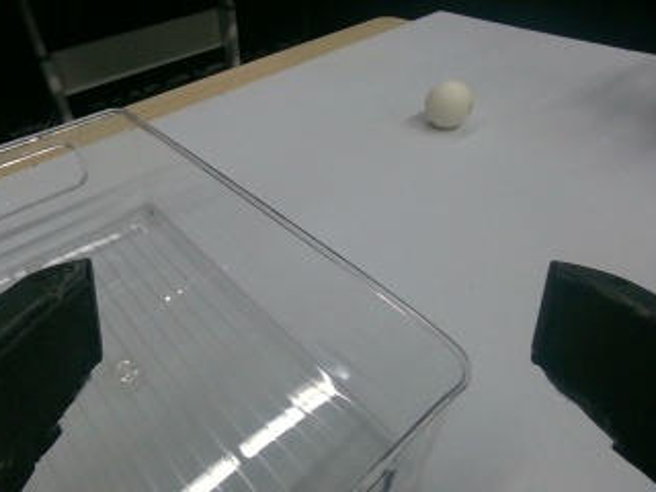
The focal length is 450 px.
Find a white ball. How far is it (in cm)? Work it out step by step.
Pixel: (449, 97)
Opposite edges: (448, 80), (448, 128)
Size in the image = 128 - 80 = 48 px
Real size ≈ 4.0 cm
Distance from the camera = focal length * real size / size in the image = 450 * 4.0 / 48 = 37.5 cm
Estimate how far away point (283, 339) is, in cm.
24.0
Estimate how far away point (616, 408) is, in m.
0.067
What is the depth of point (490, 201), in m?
0.318
